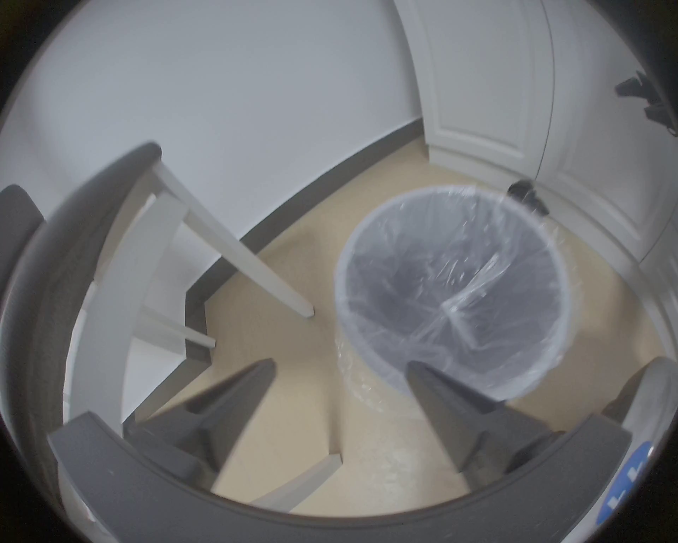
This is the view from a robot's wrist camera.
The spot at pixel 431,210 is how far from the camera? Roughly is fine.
210 mm.

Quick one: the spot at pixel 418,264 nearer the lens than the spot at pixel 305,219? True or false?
True.

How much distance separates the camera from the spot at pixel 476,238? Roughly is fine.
204 mm.

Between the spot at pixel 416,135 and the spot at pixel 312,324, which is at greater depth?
The spot at pixel 416,135.

